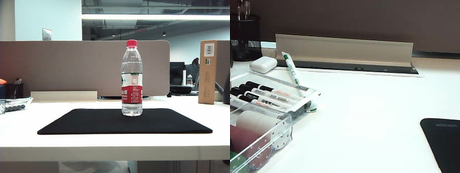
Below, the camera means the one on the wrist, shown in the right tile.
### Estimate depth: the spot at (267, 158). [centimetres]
32.9 centimetres, roughly.

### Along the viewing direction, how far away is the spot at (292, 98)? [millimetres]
That's 450 millimetres.

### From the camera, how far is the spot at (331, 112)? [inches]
Roughly 17.8 inches.

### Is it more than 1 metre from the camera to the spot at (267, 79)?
no

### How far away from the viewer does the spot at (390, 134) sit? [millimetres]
I'd estimate 400 millimetres.

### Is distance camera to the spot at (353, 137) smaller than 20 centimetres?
no

